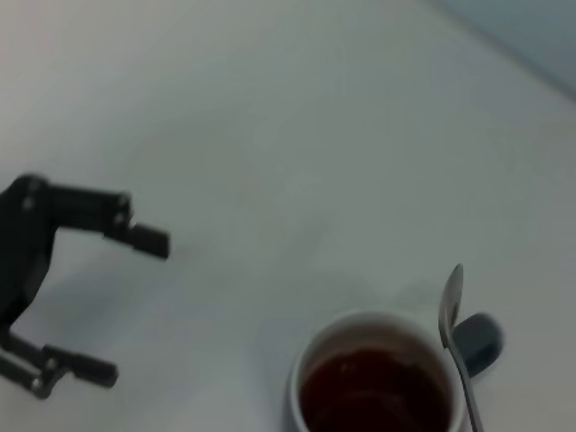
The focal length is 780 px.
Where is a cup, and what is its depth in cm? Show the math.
Pixel: (356, 331)
Edge pixels: (287, 396), (462, 396)
Size in pixels = 462 − 287 = 175 px
Real size ≈ 7.9 cm
Distance = focal length × real size / size in pixels = 780 × 7.9 / 175 = 35.2 cm
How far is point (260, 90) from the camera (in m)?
0.55
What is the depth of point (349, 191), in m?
0.51
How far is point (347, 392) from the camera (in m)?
0.42
